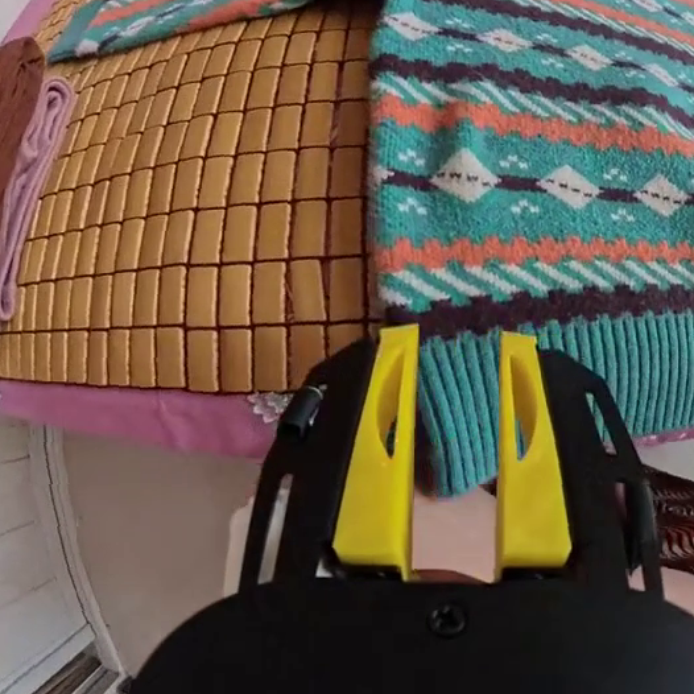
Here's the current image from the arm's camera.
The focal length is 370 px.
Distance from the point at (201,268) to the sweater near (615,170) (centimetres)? 30.5
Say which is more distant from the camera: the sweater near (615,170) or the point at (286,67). point at (286,67)
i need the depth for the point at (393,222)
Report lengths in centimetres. 21.4
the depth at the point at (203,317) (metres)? 0.269
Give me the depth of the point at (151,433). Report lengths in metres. 0.297
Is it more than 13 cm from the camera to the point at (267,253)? yep
